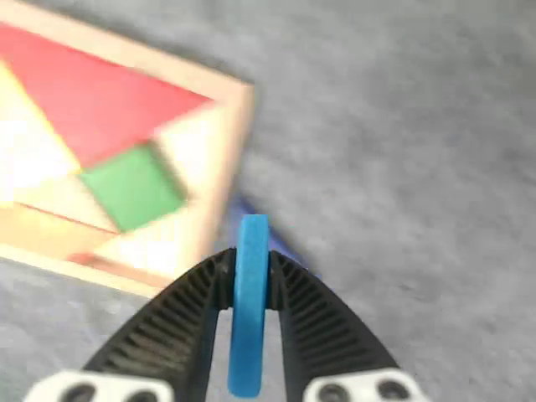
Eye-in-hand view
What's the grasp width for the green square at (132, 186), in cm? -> 3.6 centimeters
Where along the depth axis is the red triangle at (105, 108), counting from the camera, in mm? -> 159 millimeters
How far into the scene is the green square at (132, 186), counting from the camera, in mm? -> 174 millimeters
